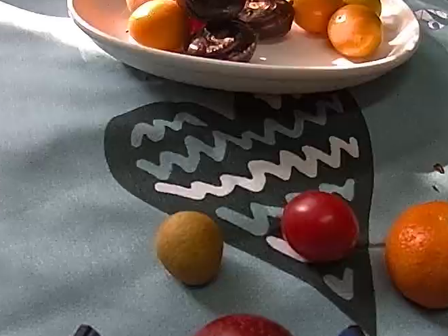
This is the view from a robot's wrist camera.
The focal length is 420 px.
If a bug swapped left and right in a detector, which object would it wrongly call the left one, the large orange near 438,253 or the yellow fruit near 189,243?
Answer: the large orange
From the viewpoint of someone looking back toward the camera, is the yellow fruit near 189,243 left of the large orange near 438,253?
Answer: no
